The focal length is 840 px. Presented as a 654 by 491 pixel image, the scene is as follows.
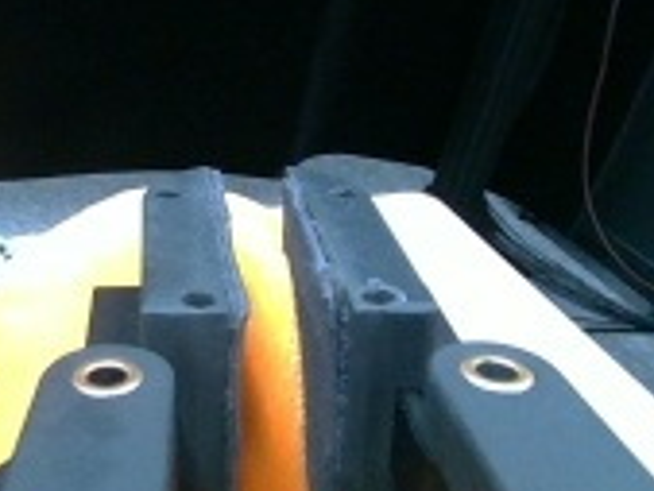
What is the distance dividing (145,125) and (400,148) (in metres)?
0.615

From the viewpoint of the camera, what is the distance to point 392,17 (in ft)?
5.563

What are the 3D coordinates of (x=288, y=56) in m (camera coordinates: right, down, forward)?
(-0.078, -0.370, 1.634)

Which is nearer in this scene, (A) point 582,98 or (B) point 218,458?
(B) point 218,458

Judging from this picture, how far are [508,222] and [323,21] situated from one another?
0.653m

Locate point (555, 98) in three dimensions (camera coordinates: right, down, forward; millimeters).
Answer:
(453, -303, 1797)

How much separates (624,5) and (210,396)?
5.614ft

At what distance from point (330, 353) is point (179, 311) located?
0.58 inches

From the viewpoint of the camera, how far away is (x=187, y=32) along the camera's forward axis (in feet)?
4.914

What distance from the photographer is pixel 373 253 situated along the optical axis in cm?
8.9

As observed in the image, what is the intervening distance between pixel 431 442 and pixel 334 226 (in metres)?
0.028

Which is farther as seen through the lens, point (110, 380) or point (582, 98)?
point (582, 98)

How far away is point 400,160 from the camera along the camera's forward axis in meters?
1.954

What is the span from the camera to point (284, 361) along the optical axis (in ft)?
0.315

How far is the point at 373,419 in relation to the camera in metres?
0.081

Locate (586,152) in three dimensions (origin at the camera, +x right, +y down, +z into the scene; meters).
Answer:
(0.511, -0.192, 1.804)

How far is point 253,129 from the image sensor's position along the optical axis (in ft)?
5.583

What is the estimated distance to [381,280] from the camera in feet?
0.272

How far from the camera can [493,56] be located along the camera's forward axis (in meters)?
1.716

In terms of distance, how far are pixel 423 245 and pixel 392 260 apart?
639mm
